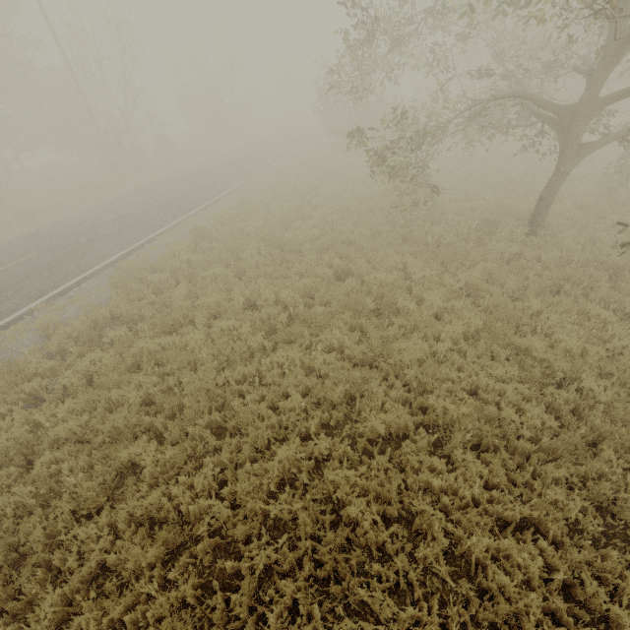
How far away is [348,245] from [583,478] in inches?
345

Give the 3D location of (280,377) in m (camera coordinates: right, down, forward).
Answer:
(-0.75, 1.34, 6.77)

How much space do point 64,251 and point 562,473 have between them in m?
16.5

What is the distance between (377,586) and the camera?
384 cm

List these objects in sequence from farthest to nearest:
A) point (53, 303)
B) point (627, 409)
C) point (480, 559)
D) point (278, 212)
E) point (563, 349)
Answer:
point (278, 212), point (53, 303), point (563, 349), point (627, 409), point (480, 559)

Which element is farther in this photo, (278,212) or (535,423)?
(278,212)

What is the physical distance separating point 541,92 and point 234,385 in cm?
1496

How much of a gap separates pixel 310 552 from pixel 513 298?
24.0ft

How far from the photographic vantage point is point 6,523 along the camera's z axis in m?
4.57

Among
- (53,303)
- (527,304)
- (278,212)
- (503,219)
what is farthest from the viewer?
(278,212)

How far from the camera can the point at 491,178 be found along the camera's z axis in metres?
15.0

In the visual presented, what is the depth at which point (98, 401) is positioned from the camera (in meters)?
6.56

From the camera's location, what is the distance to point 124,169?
25.7 metres

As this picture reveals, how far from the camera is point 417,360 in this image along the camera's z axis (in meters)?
6.83

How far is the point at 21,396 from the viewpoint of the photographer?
6.49m

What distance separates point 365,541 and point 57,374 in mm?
7475

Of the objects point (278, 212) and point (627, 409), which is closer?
point (627, 409)

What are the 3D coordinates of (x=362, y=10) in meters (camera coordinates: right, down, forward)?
(1.32, -8.41, 8.70)

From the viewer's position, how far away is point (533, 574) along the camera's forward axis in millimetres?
3746

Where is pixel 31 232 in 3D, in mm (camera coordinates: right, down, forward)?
(-13538, -3918, 15016)

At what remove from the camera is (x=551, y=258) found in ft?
29.5

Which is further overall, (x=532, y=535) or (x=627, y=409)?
(x=627, y=409)

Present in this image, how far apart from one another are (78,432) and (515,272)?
1106 centimetres
